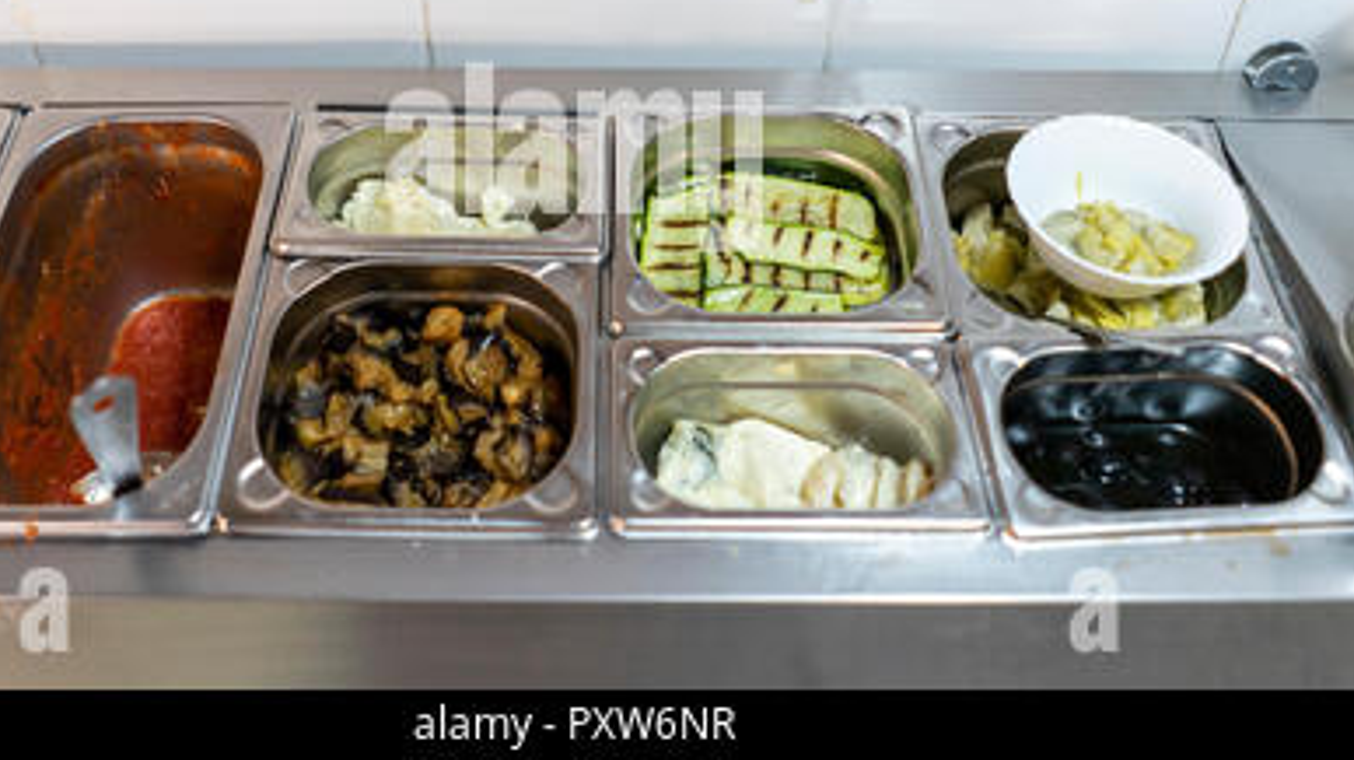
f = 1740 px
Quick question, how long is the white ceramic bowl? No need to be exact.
~129 mm
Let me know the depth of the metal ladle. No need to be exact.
~759 mm
